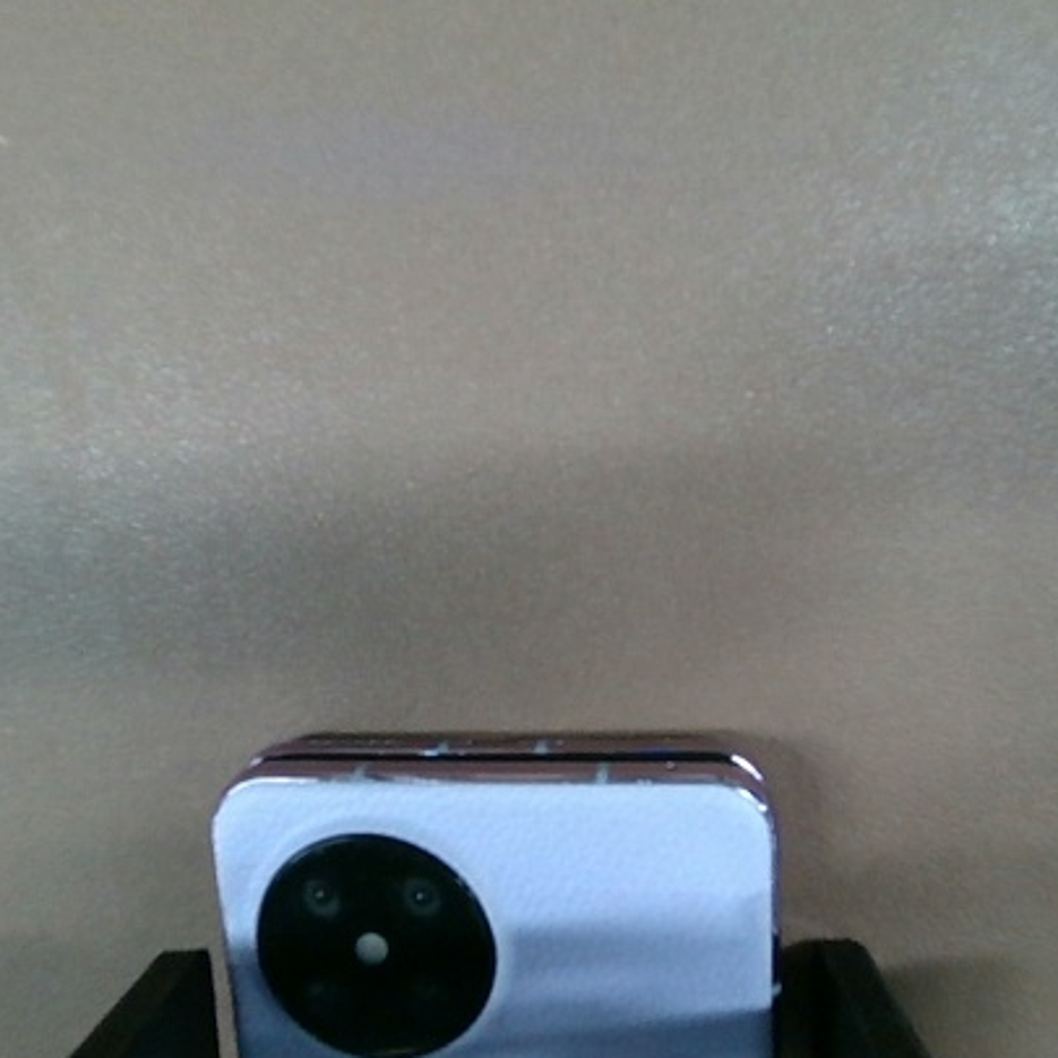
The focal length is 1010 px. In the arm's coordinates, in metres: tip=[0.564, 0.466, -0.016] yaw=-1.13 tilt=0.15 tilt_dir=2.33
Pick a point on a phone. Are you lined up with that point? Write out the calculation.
Phone: at (499, 988)
Where the gripper would land: (513, 965)
Error right in the picture: about 0.005 m
Error up in the picture: about 0.016 m (measured in the arm's xy plane; from this camera angle, the point appears below the landing spot)
Picture right, in the arm's axes = (cos(yaw), sin(yaw)) = (cos(-1.13), sin(-1.13)) = (0.427, -0.904)
Picture up, in the arm's axes = (-sin(yaw), cos(yaw)) = (0.904, 0.427)
Move = error right * picture right + error up * picture up = 0.005 * (0.427, -0.904) + 0.016 * (0.904, 0.427) = (0.017, 0.002) m
New position = tip + move = (0.564, 0.466) + (0.017, 0.002) = (0.581, 0.468) m
Length of the move = sqrt(0.017^2 + 0.002^2) = 0.017 m
Lined up (within 0.02 m)? 0.017 < 0.02, so yes
